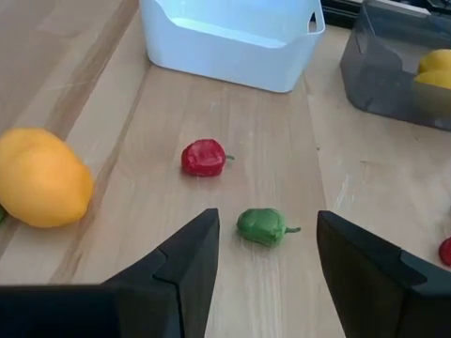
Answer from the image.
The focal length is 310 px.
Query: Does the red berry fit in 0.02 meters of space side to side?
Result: no
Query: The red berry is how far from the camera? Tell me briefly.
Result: The camera is separated from the red berry by 0.258 meters.
